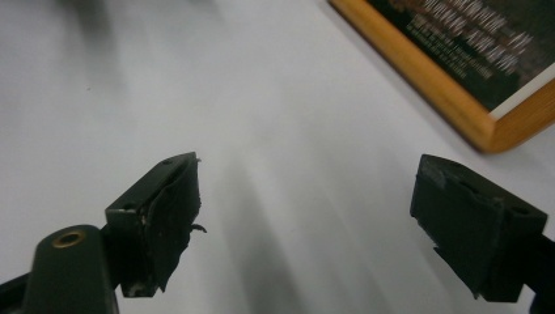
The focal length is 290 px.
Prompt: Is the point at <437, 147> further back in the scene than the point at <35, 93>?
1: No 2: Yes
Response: 1: No

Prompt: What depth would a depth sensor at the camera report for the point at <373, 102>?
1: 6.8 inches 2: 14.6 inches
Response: 1: 6.8 inches

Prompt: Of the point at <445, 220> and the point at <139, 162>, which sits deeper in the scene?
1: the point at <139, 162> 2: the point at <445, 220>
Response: 1: the point at <139, 162>

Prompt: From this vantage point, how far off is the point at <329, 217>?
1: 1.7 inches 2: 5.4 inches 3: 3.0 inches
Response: 2: 5.4 inches

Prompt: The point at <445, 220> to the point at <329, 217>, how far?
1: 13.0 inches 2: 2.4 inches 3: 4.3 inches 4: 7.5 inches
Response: 2: 2.4 inches

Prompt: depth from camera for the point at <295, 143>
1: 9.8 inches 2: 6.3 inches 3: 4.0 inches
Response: 2: 6.3 inches

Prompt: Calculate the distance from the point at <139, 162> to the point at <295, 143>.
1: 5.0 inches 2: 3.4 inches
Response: 2: 3.4 inches

